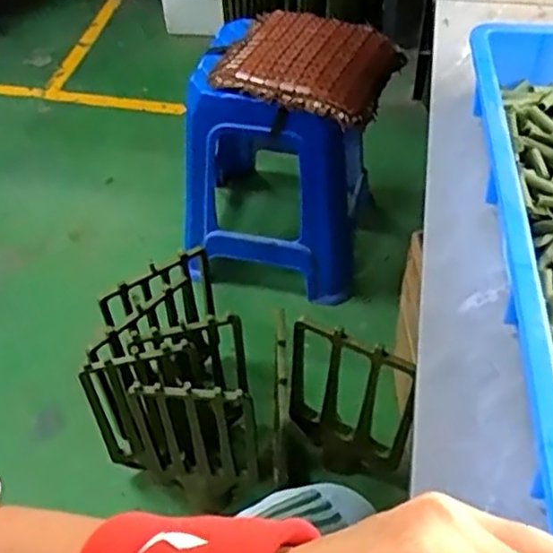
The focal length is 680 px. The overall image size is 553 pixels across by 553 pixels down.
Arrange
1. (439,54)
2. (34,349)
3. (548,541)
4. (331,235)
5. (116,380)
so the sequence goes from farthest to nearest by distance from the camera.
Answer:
(34,349)
(331,235)
(116,380)
(439,54)
(548,541)

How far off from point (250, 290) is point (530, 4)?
825 millimetres

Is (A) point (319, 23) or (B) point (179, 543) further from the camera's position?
(A) point (319, 23)

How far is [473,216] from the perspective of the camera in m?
0.637

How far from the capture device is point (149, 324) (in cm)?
106.3

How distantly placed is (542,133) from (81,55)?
5.712 ft

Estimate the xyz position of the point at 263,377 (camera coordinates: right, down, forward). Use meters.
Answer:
(-0.028, 0.198, 1.383)

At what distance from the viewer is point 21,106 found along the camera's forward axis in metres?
1.942

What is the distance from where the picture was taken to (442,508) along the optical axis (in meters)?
0.242

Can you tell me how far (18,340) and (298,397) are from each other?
0.783 metres

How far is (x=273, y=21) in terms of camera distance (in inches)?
49.90

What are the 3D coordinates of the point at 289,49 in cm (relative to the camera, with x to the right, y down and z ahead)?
(2.4, -42.0, 121.5)

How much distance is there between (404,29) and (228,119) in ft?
3.510

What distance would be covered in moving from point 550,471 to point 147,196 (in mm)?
1497

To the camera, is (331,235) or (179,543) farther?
(331,235)

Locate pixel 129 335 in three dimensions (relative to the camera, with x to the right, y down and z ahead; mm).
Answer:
(-226, 88, 1036)

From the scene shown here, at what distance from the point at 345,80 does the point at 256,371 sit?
0.596 m

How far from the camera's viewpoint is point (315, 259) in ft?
4.671

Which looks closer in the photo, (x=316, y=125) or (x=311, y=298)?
(x=316, y=125)

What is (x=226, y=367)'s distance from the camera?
138.9cm

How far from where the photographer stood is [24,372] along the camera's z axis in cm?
168.1

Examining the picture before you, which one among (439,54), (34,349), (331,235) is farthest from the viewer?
(34,349)

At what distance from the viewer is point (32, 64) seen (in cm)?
217.1
